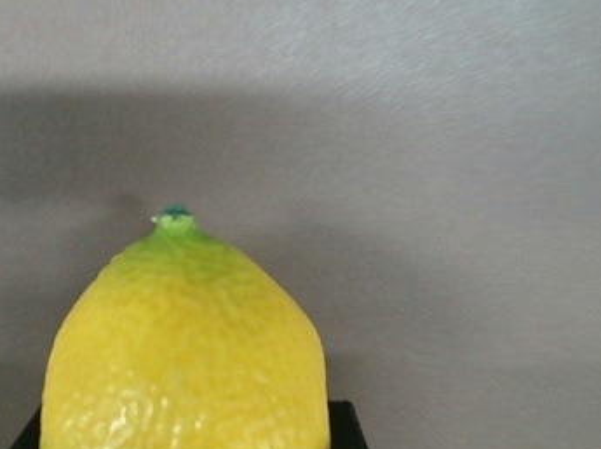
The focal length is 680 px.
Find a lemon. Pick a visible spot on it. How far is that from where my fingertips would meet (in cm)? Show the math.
Where the fingertips would meet: at (196, 429), depth: about 16.4 cm
Lemon: at (185, 425), depth: about 11.4 cm
Ahead = object depth - fingertip depth = 11.4 - 16.4 = -5.0 cm
Right of the fingertips: about 0.1 cm
Down from the fingertips: about -1.9 cm
Straight-line distance = sqrt(ahead^2 + right^2 + down^2) = sqrt((-5.0)^2 + 0.1^2 + (-1.9)^2) = 5.3 cm
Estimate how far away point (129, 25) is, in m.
0.17
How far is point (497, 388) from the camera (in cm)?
18.3
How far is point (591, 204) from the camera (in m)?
0.17
